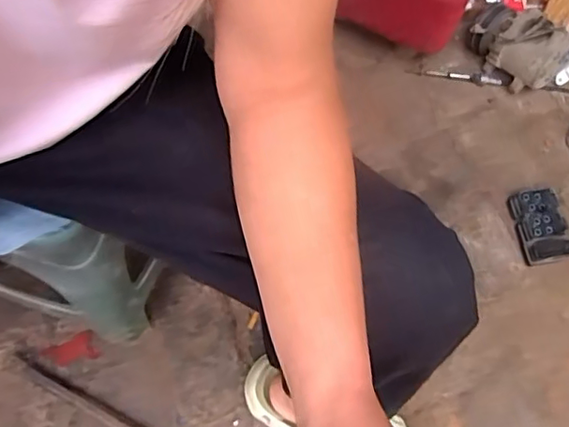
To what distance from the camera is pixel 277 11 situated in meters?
0.311

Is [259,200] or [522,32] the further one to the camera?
[522,32]

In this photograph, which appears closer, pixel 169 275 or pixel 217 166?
pixel 217 166

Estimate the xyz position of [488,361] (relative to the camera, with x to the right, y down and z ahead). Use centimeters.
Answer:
(32.4, 22.9, 89.9)

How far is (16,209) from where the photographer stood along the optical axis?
55.2 cm

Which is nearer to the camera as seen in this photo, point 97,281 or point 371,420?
point 371,420

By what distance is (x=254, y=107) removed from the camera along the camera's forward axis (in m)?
0.356

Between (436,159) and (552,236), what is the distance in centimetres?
23.7

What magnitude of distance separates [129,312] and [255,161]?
1.507 ft

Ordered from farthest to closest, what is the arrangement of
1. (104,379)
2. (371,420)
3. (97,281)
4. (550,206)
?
(550,206) > (104,379) > (97,281) > (371,420)

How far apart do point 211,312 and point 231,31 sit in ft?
1.891

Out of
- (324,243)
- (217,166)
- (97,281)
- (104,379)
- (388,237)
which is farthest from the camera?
(104,379)

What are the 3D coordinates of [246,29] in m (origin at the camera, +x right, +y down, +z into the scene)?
(-0.023, -0.111, 0.330)

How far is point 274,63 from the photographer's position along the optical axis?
1.092 ft

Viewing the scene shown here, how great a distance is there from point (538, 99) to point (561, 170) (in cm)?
15.3

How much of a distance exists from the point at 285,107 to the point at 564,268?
76.8cm

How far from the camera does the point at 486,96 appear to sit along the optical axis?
1.055 meters

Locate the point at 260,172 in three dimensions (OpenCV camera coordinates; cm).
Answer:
(-1.5, -2.7, 35.6)

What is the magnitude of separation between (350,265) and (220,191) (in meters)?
0.128

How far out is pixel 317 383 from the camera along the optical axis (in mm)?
303

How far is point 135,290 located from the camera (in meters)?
0.748

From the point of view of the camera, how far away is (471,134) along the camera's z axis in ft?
3.344

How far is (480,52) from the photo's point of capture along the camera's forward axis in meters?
1.045
